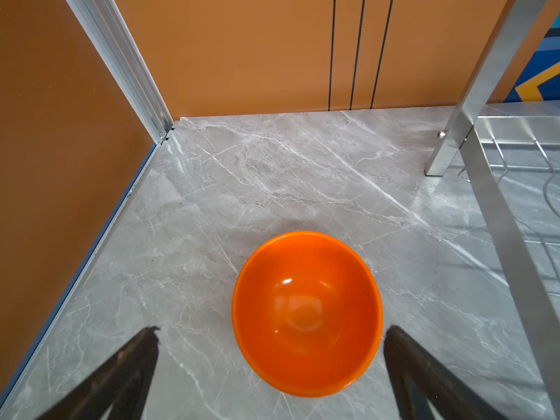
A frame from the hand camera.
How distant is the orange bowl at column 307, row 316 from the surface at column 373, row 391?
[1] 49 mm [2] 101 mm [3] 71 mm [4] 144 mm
3
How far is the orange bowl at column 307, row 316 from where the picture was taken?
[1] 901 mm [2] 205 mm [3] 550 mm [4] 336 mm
2
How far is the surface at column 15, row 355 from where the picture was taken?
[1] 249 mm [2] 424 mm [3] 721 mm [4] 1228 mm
1
